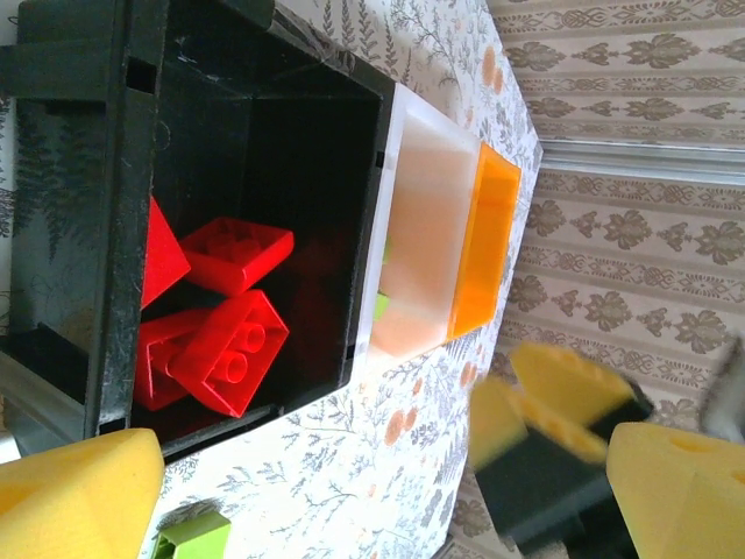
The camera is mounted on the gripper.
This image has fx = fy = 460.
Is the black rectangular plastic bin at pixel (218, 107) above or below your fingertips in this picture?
above
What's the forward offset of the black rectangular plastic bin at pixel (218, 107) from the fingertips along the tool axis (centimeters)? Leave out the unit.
15.6
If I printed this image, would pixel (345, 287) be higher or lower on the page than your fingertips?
higher
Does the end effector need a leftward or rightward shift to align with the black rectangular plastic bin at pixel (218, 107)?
left
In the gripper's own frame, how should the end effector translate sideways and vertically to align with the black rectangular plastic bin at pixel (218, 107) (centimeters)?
left by 7.7, up by 5.2
